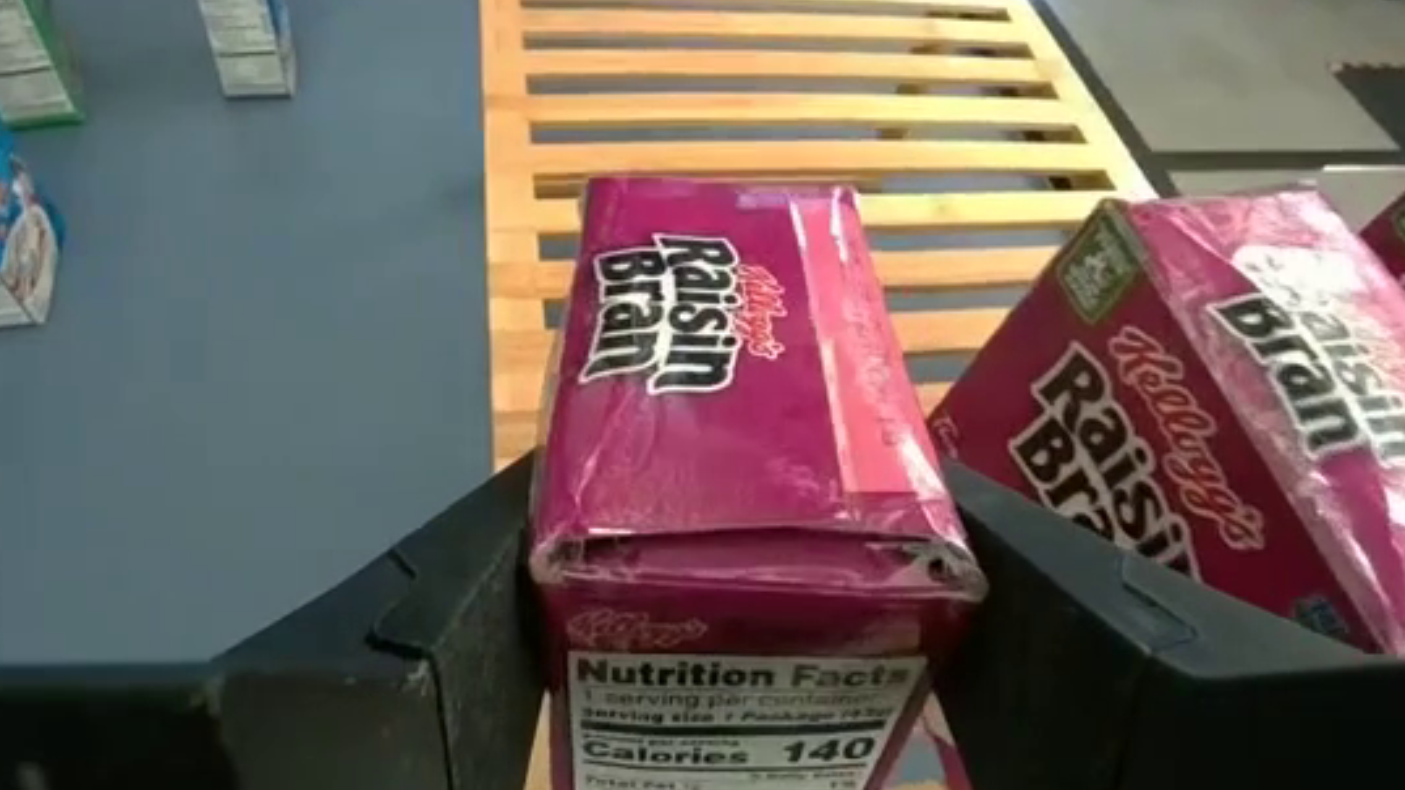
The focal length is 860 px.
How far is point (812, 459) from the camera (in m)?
0.089
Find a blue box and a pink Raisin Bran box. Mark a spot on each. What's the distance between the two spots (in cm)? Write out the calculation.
Blue box: pixel (244, 24), depth ≈ 49.6 cm
Pink Raisin Bran box: pixel (762, 584), depth ≈ 8.1 cm
Gap across the image ≈ 33.2 cm
Depth gap = 49.6 - 8.1 = 41.5 cm
Total distance = √(gap across the image² + depth gap²) = √(33.2² + 41.5²) = 53.1 cm
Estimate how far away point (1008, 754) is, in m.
0.079
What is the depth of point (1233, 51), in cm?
242.5
